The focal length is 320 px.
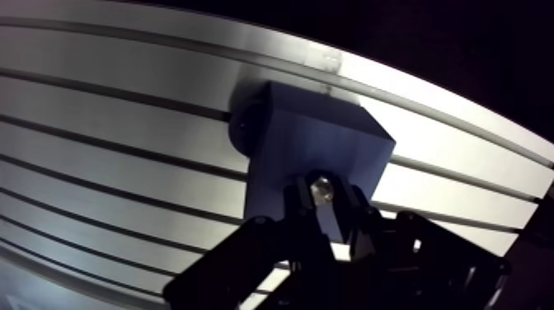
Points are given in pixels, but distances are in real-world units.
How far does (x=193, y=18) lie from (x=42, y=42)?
0.140 meters

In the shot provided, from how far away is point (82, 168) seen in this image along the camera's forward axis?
0.267 meters

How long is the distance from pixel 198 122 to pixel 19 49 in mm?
187

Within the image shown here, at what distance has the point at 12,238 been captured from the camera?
320 mm

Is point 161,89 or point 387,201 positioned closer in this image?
point 161,89

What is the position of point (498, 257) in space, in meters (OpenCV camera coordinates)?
(0.091, 0.039, 0.094)

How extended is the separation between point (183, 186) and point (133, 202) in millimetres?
58

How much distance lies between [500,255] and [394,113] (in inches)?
11.47

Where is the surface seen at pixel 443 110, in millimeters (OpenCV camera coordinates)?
(153, -41, 239)

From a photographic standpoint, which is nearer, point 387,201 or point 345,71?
point 345,71

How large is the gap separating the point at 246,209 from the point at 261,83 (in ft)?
0.315

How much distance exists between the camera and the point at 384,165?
0.180m

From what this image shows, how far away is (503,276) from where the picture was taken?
86mm

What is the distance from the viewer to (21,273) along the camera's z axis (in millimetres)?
337

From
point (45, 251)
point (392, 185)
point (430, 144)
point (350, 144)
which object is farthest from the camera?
point (45, 251)

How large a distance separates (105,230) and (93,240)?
1.08 inches

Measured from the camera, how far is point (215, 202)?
0.283 meters

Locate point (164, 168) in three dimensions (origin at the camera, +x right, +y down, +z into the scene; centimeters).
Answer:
(-8.8, 0.9, 26.7)

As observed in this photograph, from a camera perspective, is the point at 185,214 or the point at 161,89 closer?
the point at 161,89

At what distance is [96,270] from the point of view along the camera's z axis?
336mm

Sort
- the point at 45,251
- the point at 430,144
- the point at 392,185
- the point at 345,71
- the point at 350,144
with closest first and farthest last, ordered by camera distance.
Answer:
the point at 350,144, the point at 345,71, the point at 430,144, the point at 392,185, the point at 45,251

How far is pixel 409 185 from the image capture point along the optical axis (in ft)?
0.899

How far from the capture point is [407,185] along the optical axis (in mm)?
275
